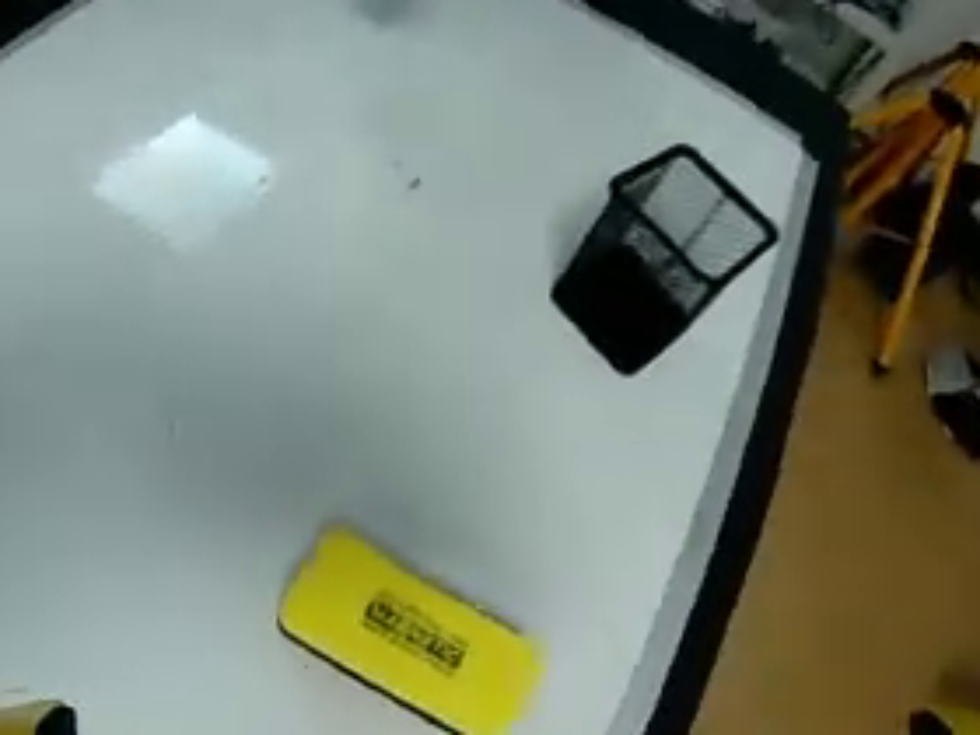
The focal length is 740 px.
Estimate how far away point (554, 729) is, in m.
0.319
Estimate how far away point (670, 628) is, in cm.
36.0
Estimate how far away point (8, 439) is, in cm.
30.3
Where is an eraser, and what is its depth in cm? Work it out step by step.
Position in the image: (411, 635)
Edge pixels: (294, 569), (525, 707)
Apparent size = √((525 − 294)² + (707 − 569)²) = 269 px
Real size ≈ 11.4 cm
Distance = focal length × real size / apparent size = 740 × 11.4 / 269 = 31.4 cm
